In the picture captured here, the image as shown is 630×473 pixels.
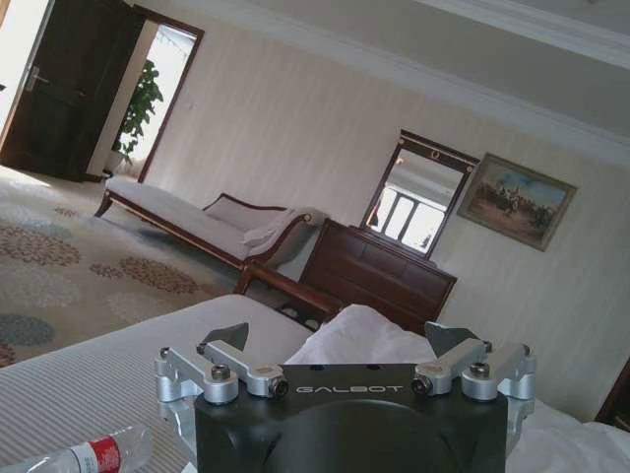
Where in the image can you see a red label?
(106, 454)

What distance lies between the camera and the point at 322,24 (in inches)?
142.34

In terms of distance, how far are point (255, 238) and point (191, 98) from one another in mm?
1898

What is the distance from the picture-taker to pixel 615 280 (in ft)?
10.632

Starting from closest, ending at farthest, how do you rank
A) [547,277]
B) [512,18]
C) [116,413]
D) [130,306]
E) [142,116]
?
1. [116,413]
2. [130,306]
3. [512,18]
4. [547,277]
5. [142,116]

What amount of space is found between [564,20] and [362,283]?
7.317 feet

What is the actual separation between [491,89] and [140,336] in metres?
3.489

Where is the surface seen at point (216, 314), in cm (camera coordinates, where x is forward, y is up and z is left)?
(141.4, -26.7, 36.9)

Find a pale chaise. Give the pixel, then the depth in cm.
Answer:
(203,218), 358.8 cm

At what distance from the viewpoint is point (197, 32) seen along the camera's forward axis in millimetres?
4051

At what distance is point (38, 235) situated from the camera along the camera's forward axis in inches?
98.75

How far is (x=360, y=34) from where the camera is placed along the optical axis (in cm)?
347.9

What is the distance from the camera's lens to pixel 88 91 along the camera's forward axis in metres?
4.110

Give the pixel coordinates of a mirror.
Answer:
(417, 201)

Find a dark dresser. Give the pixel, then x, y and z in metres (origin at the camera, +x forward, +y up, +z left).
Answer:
(380, 277), at (3.201, -0.294, -0.521)

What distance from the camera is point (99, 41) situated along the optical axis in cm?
398.9

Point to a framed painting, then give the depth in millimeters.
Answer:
[515,197], 3405 millimeters

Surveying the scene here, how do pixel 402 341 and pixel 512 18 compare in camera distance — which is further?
pixel 512 18

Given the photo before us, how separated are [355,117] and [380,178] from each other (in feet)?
2.102

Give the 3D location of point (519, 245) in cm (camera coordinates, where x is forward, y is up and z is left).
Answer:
(340.9, -3.8, -178.2)

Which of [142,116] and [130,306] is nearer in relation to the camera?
[130,306]

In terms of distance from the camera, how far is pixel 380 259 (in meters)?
3.209
